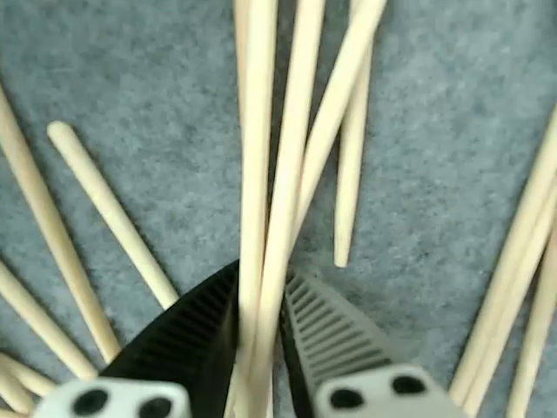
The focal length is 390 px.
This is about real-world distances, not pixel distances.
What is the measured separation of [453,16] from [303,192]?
6.1 centimetres

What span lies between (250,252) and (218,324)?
20 mm

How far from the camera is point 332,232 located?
13.5cm

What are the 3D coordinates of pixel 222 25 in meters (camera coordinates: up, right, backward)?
(0.050, -0.014, -0.111)

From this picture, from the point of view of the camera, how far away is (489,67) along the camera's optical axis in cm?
11.0

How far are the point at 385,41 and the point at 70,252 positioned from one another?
0.412ft

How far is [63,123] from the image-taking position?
0.124 metres

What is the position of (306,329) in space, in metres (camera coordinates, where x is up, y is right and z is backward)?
(-0.031, 0.008, -0.099)

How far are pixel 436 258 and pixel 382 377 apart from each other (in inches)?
2.79

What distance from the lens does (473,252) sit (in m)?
0.136

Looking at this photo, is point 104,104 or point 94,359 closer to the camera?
point 104,104

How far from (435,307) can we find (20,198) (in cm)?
15.3

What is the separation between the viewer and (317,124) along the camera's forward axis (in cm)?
10.3

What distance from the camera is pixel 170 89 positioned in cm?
11.9

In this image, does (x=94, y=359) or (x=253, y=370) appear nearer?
(x=253, y=370)

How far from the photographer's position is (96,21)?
0.111 metres

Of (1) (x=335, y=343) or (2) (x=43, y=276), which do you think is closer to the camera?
(1) (x=335, y=343)

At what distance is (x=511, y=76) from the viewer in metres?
0.111

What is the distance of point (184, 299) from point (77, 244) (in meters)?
0.060

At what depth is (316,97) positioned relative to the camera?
11.7 cm

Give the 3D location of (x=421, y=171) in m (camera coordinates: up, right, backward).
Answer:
(0.010, 0.046, -0.124)
